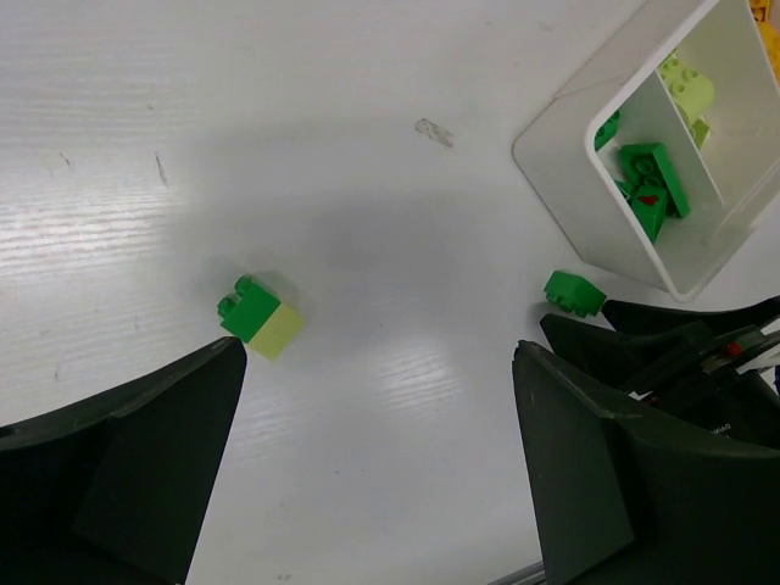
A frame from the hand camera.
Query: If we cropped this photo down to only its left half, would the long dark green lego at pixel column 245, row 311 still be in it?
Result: yes
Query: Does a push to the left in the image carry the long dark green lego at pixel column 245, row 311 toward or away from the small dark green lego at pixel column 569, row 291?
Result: away from
